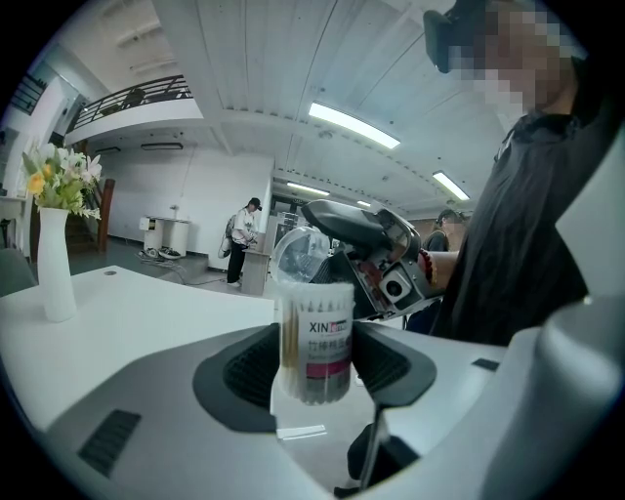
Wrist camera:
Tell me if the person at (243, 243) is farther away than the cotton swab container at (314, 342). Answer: yes
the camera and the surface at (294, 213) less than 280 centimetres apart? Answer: no
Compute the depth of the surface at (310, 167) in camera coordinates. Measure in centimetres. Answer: I'd estimate 344.3 centimetres.
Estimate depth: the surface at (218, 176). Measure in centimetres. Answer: Estimated at 275.2 centimetres.
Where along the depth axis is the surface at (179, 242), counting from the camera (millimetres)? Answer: I'd say 2355 millimetres.
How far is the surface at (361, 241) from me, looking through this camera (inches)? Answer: Estimated at 5.2 inches.
